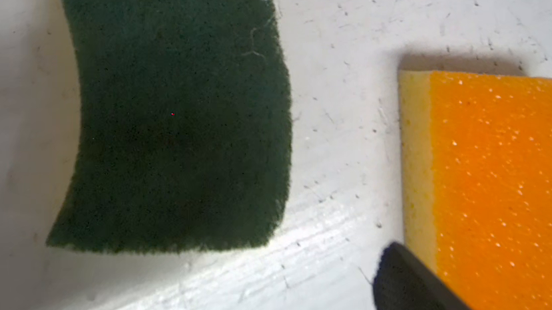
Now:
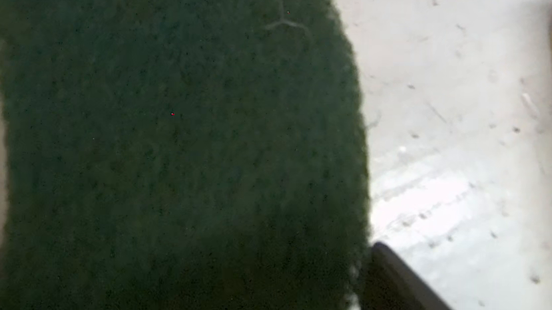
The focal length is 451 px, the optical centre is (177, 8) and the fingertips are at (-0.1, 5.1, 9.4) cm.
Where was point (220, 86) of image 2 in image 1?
[213, 86]
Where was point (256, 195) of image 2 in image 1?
[229, 154]
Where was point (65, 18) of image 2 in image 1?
[127, 36]
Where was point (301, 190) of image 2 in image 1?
[254, 153]
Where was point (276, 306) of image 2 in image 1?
[235, 222]
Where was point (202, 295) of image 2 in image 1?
[194, 211]
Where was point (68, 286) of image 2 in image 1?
[117, 200]
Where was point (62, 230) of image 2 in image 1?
[115, 165]
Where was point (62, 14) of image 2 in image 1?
[125, 34]
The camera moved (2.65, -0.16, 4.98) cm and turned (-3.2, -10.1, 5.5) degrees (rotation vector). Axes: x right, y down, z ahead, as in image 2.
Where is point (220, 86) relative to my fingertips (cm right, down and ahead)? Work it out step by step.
Match in image 1: (213, 86)
Lens distortion: small
Corrected for the turn = (213, 86) rotated by (3.2, 10.1, -5.5) degrees = (301, 55)
Parallax in x = 301 - 220 = 81 px
Pixels from centre = 301 - 177 = 124 px
Depth = (focal length * move right - pixels from centre * move ahead) / parallax = (451 * 2.65 - 124 * 4.98) / 81 = (1195.15 - 617.52) / 81 = 577.63 / 81 = 7.1 cm
Right of the camera = (x - centre x) * depth / focal length = (220 - 177) * 7.1 / 451 = 0.7 cm
Down from the camera = (y - centre y) * depth / focal length = (86 - 8) * 7.1 / 451 = 1.2 cm
From the fingertips = (right, down, depth) - fingertips = (0.7, 1.2, 7.1) - (-0.1, 5.1, 9.4) = (0.8, -3.9, -2.3) cm
Between the fingers? no
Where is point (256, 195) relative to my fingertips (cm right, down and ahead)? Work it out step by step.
Match in image 1: (229, 154)
Lens distortion: small
Corrected for the turn = (229, 154) rotated by (3.2, 10.1, -5.5) degrees = (324, 122)
Parallax in y = 122 - 195 = -73 px
Pixels from centre = 122 - 8 = 114 px
Depth = (focal length * move down - pixels from centre * move ahead) / parallax = (451 * (-0.16) - 114 * 4.98) / (-73) = (-72.16 - 567.72) / (-73) = -639.88 / (-73) = 8.8 cm
Right of the camera ≈ 1.5 cm
Down from the camera ≈ 3.4 cm
From the fingertips = (right, down, depth) - fingertips = (1.5, 3.4, 8.8) - (-0.1, 5.1, 9.4) = (1.6, -1.7, -0.6) cm
Between the fingers? maybe
